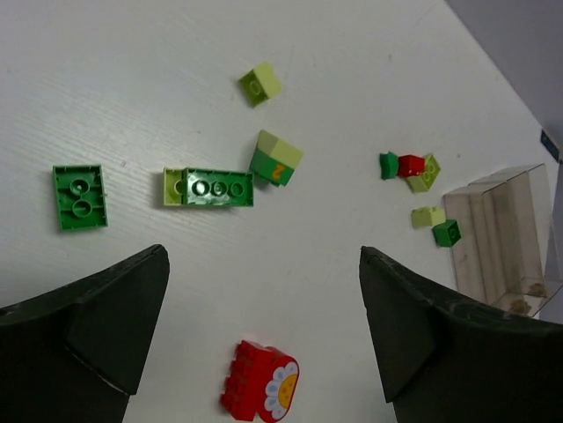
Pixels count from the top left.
Q: In a depth visualization where nearer surfaces are drawn brighter, which would appear darker, the green cube at 447,232 or the long dark green brick at 217,188?
A: the green cube
Q: With only the camera's flash as light, would the green cube at 447,232 receive more flash light than the lone pale brick at 260,84?
A: no
Q: If the arm was aimed at the green cube at 447,232 but stopped at the red flower brick at 260,382, on which side of its target did it miss, left or right?
A: left
Q: If the green cube at 447,232 and the lone pale brick at 260,84 exchange spots in this image, where does the lone pale brick at 260,84 sit relative to the green cube at 447,232, left or right?
A: right
